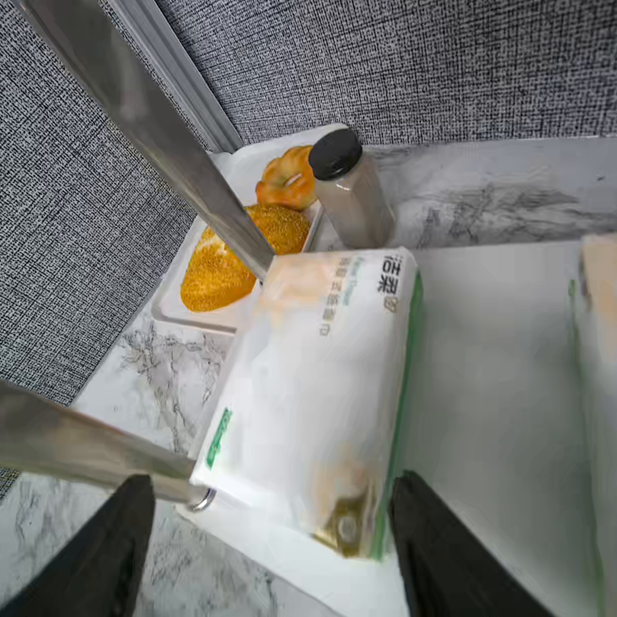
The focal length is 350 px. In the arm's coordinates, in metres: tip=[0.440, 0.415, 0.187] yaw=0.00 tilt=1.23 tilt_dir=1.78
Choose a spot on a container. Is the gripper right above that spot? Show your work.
Container: at (347, 185)
Going straight down, the gripper lands at: (345, 531)
Offset right in the image ≈ 0.026 m
Offset up in the image ≈ 0.232 m
Image right, in the arm's axes = (cos(yaw), sin(yaw)) = (cos(0.00), sin(0.00)) = (1.000, 0.000)
Image up, in the arm's axes = (-sin(yaw), cos(yaw)) = (0.000, 1.000)
Move = offset right × image right + offset up × image up = 0.026 × (1.000, 0.000) + 0.232 × (0.000, 1.000) = (0.026, 0.232) m
Target = tip + move = (0.440, 0.415) + (0.026, 0.232) = (0.466, 0.647) m
Length of the move = √(0.026² + 0.232²) = 0.233 m
Lined up (within 0.02 m)? 0.233 ≥ 0.02, so no
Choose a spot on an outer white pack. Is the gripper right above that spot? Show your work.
Outer white pack: at (300, 440)
Going straight down, the gripper lands at: (345, 531)
Offset right in the image ≈ -0.015 m
Offset up in the image ≈ 0.034 m
Image right, in the arm's axes = (cos(yaw), sin(yaw)) = (cos(0.00), sin(0.00)) = (1.000, 0.000)
Image up, in the arm's axes = (-sin(yaw), cos(yaw)) = (0.000, 1.000)
Move = offset right × image right + offset up × image up = -0.015 × (1.000, 0.000) + 0.034 × (0.000, 1.000) = (-0.015, 0.034) m
Target = tip + move = (0.440, 0.415) + (-0.015, 0.034) = (0.425, 0.449) m
Length of the move = √((-0.015)² + 0.034²) = 0.037 m
Lined up (within 0.02 m)? 0.037 ≥ 0.02, so no
